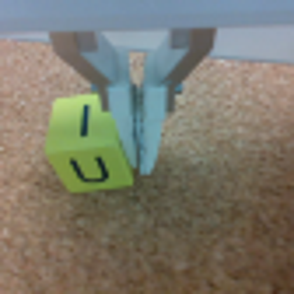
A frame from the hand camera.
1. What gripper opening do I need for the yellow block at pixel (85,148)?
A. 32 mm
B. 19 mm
A
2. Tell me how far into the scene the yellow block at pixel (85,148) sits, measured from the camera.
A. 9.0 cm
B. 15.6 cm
B
